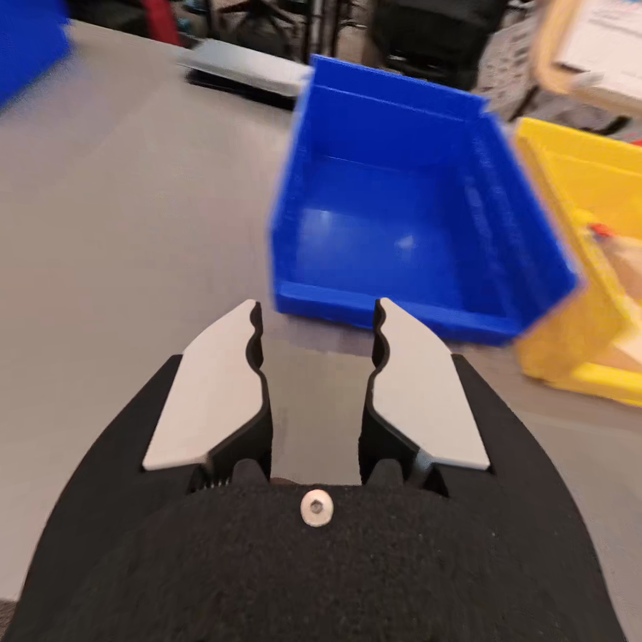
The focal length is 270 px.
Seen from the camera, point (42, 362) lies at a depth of 19.9 cm.
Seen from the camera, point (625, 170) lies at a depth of 33.6 cm.
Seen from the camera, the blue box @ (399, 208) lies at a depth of 35.4 cm.
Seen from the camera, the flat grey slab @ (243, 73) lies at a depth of 41.0 cm.
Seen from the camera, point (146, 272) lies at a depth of 25.0 cm.
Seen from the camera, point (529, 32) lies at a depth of 161.3 cm.
